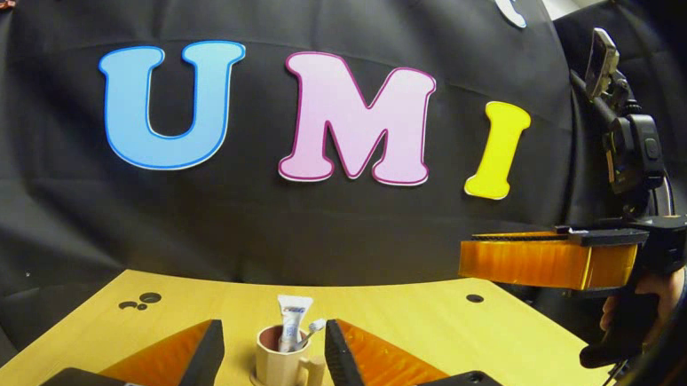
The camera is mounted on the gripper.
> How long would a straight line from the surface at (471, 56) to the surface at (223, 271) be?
0.923 metres
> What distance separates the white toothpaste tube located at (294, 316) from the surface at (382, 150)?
0.440 metres
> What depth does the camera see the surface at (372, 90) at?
0.591 metres
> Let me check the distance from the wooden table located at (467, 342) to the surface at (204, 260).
0.672 metres
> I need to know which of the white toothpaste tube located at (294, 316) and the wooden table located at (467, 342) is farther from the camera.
The wooden table
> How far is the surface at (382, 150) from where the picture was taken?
0.636 metres
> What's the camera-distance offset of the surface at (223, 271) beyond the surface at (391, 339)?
0.133 metres
